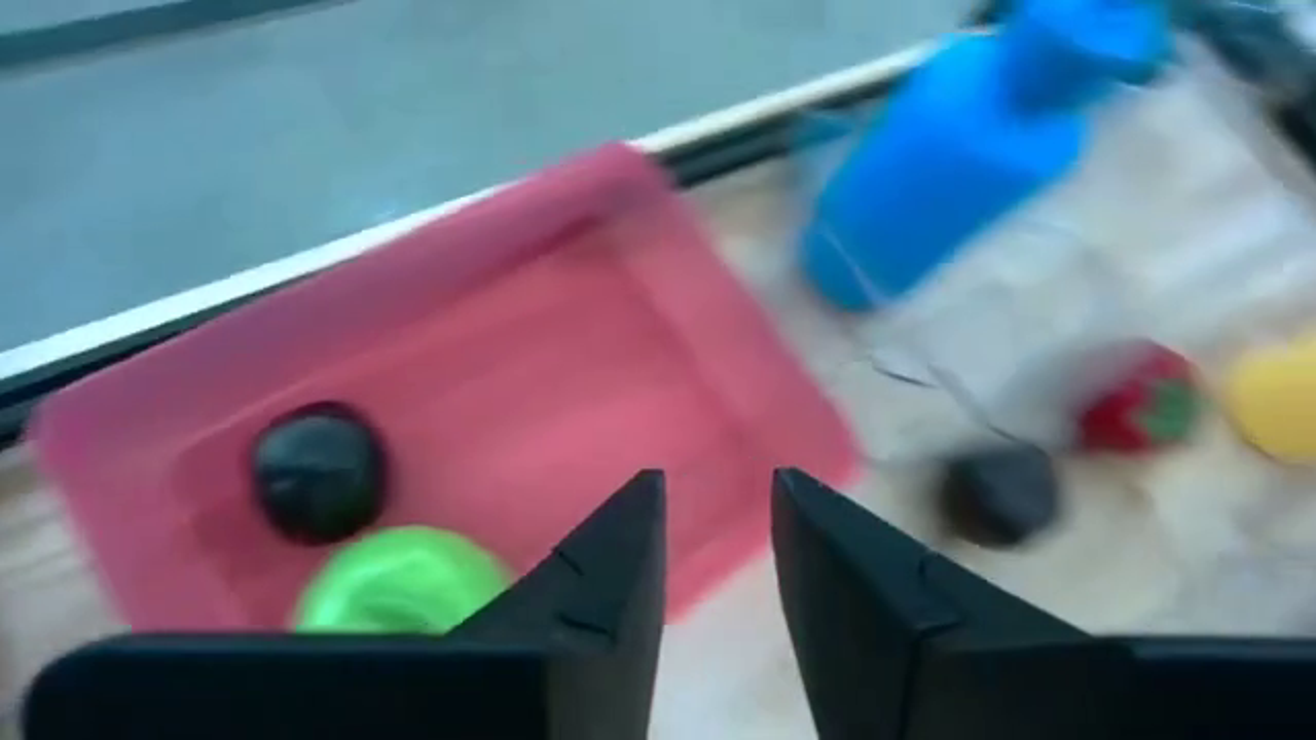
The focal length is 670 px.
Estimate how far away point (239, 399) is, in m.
0.285
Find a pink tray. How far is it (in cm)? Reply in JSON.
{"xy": [556, 327], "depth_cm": 33.9}
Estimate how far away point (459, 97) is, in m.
1.381
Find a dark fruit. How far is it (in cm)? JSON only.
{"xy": [319, 471], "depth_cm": 24.7}
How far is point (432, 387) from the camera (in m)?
0.316
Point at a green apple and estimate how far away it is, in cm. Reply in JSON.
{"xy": [401, 582], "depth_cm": 22.5}
